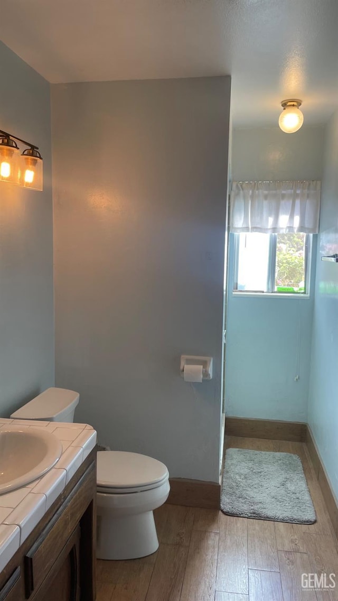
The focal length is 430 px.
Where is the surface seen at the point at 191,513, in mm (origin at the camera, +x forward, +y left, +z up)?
(2494, -133, -1230)

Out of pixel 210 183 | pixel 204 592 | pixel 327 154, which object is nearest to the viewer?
pixel 204 592

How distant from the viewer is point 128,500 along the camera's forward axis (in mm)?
1975

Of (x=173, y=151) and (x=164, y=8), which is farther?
(x=173, y=151)

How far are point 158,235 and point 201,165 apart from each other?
444 millimetres

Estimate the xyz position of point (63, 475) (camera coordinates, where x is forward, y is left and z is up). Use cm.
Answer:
(138, 34, -56)

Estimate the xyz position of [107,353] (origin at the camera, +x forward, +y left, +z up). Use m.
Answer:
(2.56, 0.36, -0.32)

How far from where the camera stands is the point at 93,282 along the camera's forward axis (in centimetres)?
252

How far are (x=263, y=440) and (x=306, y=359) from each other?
0.74 meters

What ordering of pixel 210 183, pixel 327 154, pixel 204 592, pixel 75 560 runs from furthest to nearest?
pixel 327 154 > pixel 210 183 > pixel 204 592 > pixel 75 560

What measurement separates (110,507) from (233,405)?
1.70 m

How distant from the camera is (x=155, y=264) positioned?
2455 mm

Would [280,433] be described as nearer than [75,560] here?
No

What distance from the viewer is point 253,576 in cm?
203

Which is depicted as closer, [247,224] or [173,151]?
[173,151]

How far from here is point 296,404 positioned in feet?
11.1

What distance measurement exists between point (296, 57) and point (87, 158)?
3.89 ft

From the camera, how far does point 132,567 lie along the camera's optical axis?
2057 mm

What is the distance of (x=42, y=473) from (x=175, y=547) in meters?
1.21

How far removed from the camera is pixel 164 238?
2.43 metres

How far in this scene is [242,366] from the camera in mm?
3420

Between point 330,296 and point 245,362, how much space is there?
0.97 metres

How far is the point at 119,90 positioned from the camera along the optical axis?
2.38 metres
